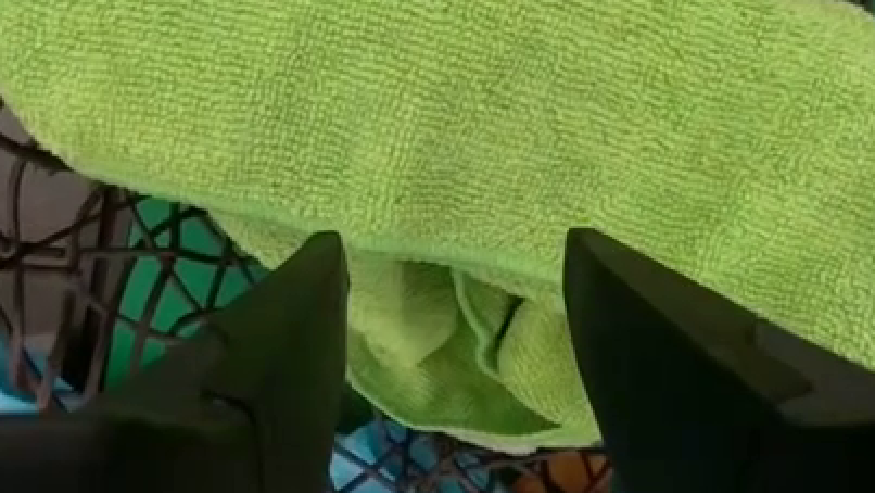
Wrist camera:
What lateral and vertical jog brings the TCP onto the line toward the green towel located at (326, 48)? 2.2cm left; 2.3cm up.
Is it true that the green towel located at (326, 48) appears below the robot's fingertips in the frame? No.
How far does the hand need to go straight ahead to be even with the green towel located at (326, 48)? Roughly 5.4cm.
